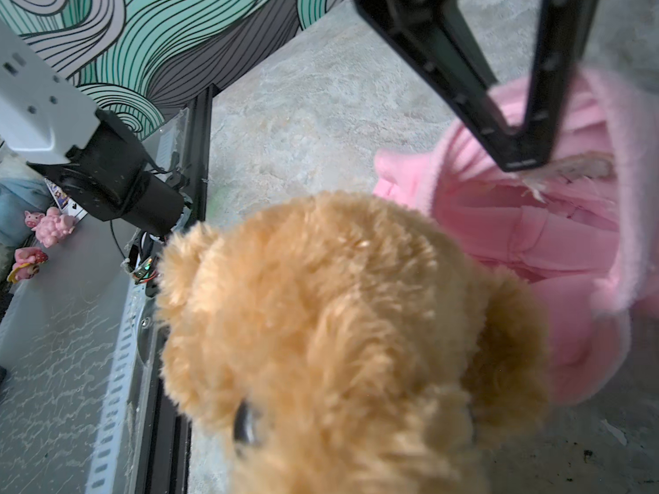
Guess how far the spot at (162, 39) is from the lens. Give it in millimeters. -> 515 mm
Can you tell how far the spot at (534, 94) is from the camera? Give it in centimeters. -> 8.7 cm
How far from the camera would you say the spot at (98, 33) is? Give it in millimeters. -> 497 mm
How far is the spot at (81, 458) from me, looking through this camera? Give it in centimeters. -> 30.9 cm
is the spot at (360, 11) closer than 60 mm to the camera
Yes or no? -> no
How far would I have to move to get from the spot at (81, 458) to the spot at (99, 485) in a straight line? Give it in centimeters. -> 4.6 cm
